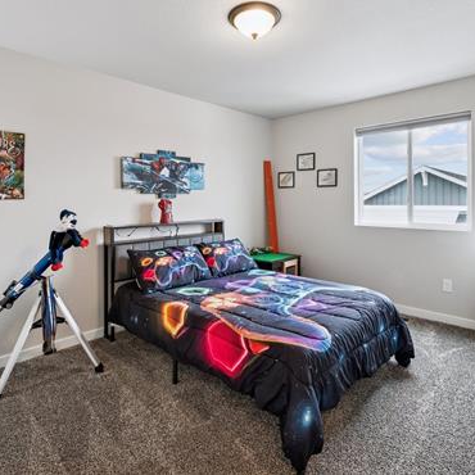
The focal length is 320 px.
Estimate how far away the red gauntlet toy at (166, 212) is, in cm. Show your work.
Opposite edges: (165, 197), (165, 224)
Physical span ≈ 27.3 cm
Span in the image = 224 - 197 = 27 px
Depth = focal length × physical span / span in the image = 320 × 27.3 / 27 = 323.6 cm
